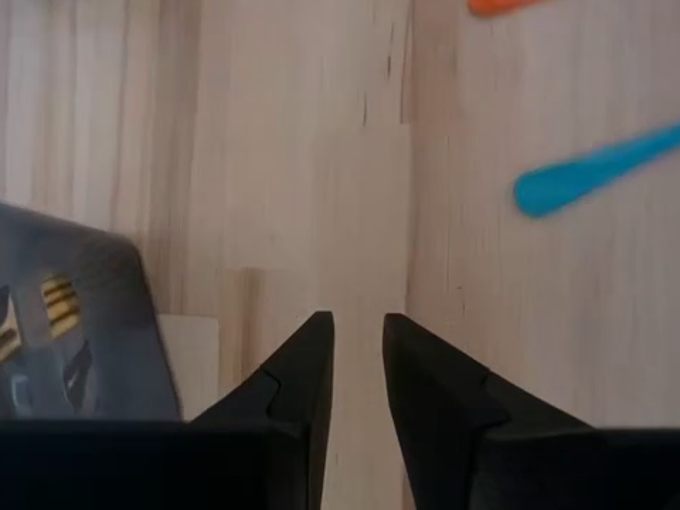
**Question:** Tell me how the hand must move, in its own frame, to be at the blue handle. Report lengths in metres.
**Answer:** right: 0.080 m, up: 0.022 m, forward: 0.081 m

